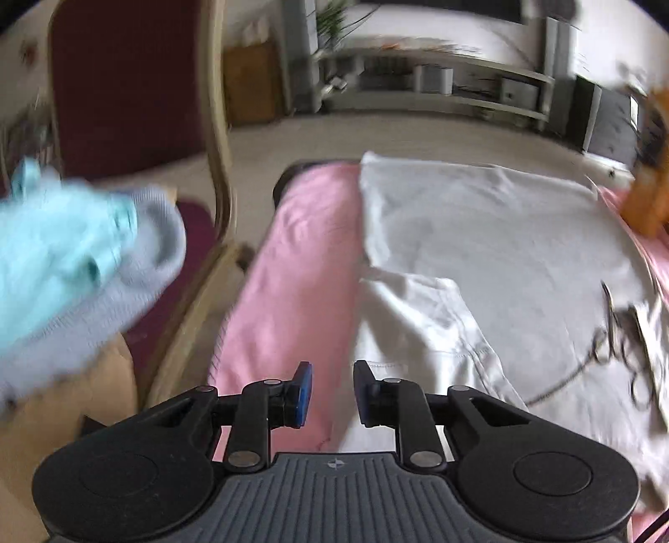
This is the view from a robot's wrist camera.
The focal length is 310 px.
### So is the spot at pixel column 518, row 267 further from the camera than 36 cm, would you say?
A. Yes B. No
B

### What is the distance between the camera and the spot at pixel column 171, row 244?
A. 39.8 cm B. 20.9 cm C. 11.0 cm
B

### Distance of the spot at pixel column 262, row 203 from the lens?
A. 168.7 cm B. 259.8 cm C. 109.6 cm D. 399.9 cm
C

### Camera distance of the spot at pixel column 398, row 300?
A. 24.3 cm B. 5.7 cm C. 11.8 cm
A

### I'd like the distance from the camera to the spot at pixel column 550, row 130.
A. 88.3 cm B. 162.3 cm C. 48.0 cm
B

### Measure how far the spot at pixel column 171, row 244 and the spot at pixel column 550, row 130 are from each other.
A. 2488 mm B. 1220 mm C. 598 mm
A

